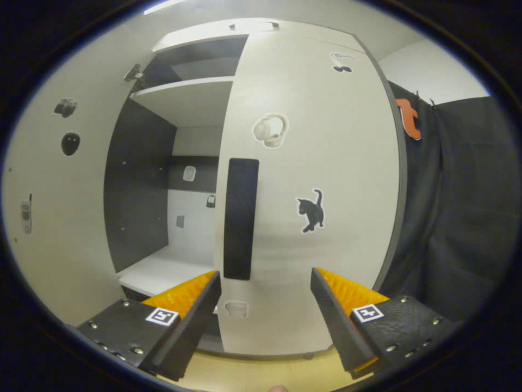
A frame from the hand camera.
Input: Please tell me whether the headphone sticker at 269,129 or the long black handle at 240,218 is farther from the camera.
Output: the headphone sticker
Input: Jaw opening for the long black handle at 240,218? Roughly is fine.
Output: roughly 3 cm
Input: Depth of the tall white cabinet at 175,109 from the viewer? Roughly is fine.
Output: About 34 cm from the camera.
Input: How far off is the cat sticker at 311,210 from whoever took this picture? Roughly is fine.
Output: That's 20 cm.
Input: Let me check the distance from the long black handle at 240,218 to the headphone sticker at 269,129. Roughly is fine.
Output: Looks like 12 cm.
